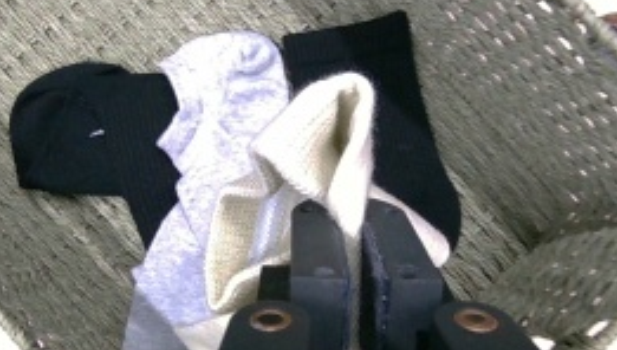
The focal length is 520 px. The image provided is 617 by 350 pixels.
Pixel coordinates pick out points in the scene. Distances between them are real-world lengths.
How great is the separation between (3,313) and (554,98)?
0.27m

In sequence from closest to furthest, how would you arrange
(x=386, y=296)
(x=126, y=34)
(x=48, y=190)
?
1. (x=386, y=296)
2. (x=48, y=190)
3. (x=126, y=34)

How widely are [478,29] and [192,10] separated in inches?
6.36

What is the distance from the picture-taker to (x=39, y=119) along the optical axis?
0.28 meters

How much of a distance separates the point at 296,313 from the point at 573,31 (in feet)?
0.62

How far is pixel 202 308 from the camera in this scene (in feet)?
0.88

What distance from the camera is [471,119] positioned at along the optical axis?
12.26 inches

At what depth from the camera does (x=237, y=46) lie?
28.6cm

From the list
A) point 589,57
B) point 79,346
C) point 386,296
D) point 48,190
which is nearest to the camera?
point 386,296

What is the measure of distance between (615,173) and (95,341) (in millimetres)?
282

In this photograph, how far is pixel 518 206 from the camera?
0.31 metres

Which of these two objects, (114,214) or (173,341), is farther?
(114,214)

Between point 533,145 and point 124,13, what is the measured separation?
246 millimetres

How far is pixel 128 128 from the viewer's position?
0.924 feet

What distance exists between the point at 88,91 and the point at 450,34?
0.648ft

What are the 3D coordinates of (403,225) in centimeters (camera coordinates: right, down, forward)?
(1.7, 1.0, 9.5)

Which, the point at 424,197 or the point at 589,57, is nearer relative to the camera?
the point at 589,57

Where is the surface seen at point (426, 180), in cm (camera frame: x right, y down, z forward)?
(6.8, 0.4, 29.9)

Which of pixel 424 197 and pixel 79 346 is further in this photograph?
pixel 424 197

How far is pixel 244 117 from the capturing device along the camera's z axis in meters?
0.29

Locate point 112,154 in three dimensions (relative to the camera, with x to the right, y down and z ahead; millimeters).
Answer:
(-108, -11, 281)

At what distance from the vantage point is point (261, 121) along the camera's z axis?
0.30m

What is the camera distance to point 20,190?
290 mm
